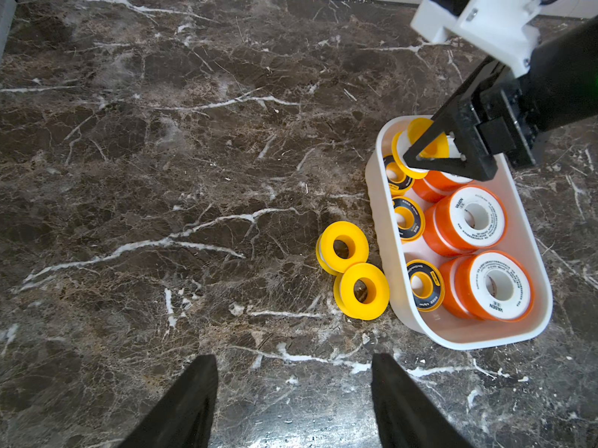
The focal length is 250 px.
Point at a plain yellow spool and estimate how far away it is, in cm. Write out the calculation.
Pixel: (341, 230)
Edge pixels: (319, 257), (364, 234)
Size in the image = sqrt((364 - 319)^2 + (257 - 234)^2) = 51 px
Real size ≈ 6.0 cm
Depth = focal length * real size / size in the image = 250 * 6.0 / 51 = 29.4 cm
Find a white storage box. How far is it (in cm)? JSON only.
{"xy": [458, 333], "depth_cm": 27.3}
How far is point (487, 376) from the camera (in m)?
0.30
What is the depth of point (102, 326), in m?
0.26
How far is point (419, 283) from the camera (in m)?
0.30
